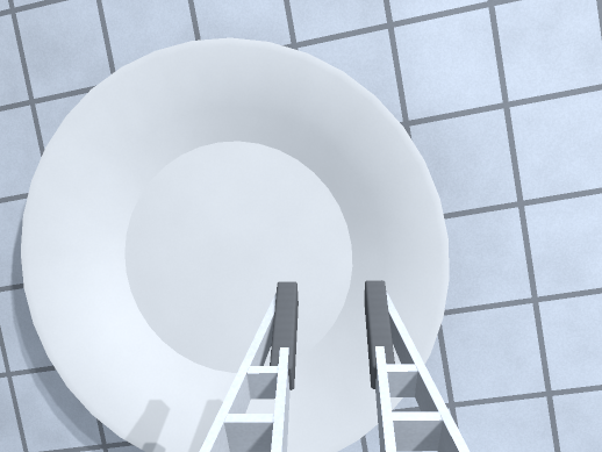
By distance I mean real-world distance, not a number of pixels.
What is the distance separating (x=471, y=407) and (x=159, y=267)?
0.475 feet

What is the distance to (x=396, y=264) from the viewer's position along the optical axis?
23.1 cm

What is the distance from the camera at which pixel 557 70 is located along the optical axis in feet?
0.747

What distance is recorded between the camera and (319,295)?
24.6 cm

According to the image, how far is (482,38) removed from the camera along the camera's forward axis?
0.231 metres

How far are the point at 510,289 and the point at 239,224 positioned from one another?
0.115m

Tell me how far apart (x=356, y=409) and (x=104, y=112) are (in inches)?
6.16

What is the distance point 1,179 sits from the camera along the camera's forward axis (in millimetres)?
270

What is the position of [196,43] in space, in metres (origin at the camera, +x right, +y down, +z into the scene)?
(-0.040, -0.070, 0.230)

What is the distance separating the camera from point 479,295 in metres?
0.239

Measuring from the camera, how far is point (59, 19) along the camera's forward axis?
0.259 metres

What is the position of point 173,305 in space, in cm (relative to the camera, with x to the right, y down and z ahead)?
(-5.5, 3.4, 25.7)

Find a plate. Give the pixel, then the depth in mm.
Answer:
[212,235], 252 mm

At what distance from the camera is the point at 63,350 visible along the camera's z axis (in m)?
0.252

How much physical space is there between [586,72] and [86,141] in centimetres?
20.0
